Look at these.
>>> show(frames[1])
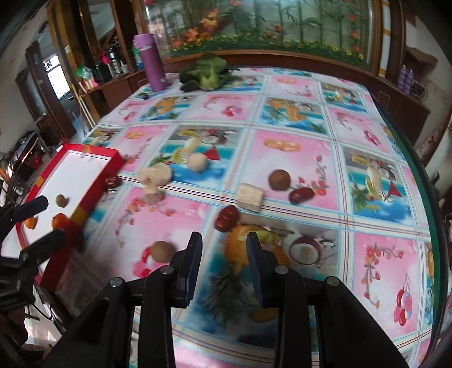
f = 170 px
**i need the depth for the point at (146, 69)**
I'd estimate 41.5 cm.

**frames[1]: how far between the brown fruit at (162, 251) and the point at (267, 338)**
Roughly 12.3 cm in a straight line.

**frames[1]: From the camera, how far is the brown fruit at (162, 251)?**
Maybe 14.7 cm.

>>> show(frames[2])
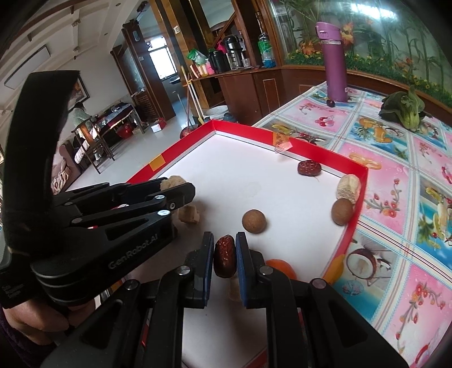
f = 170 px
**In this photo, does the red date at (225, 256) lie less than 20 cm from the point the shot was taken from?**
yes

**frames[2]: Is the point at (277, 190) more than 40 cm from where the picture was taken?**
no

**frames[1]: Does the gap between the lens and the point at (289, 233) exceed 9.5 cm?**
yes

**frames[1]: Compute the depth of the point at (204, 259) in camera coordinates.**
Estimated at 15.6 cm.

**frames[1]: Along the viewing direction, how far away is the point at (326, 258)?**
Maybe 13.8 cm.

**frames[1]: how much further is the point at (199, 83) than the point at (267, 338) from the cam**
The point at (199, 83) is 28.5 cm farther back.

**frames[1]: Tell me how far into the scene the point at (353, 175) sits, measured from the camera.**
Close to 19.2 cm.

